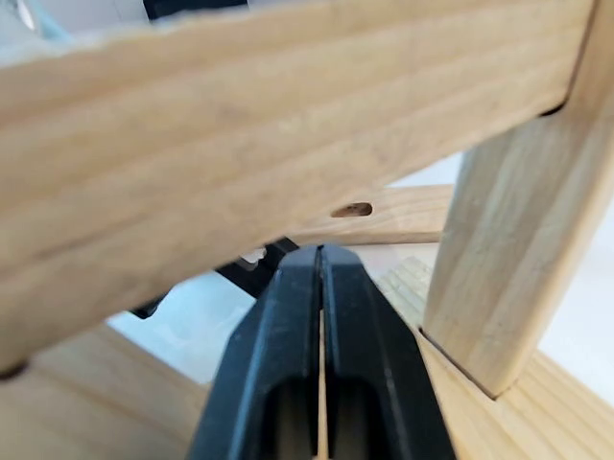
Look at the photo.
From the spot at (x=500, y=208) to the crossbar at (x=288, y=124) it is 0.081 meters.
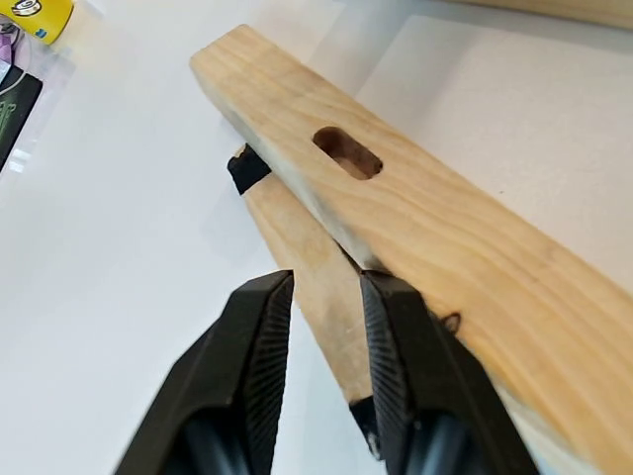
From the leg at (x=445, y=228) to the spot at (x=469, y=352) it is 0.038 meters.
